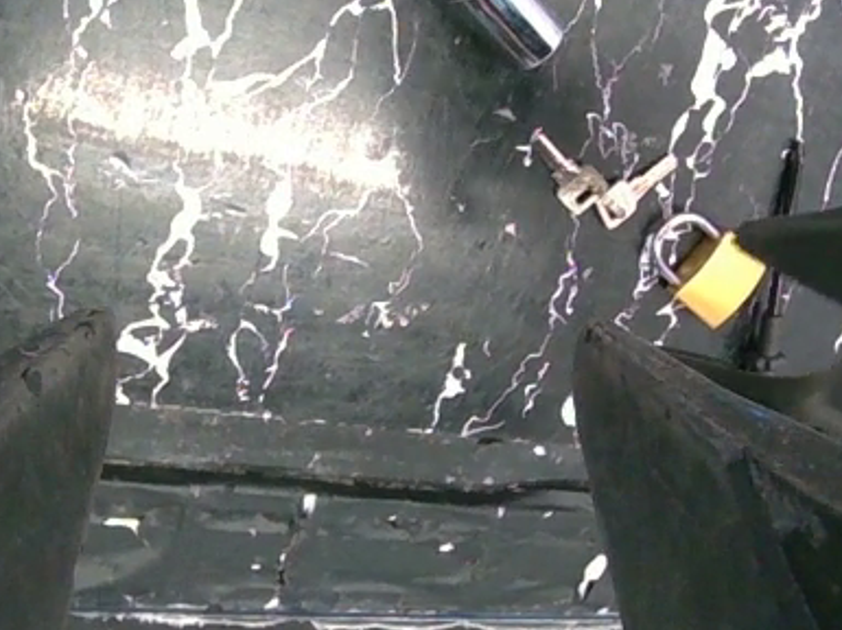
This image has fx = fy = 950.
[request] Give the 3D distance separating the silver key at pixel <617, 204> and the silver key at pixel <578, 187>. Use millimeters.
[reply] 21 mm.
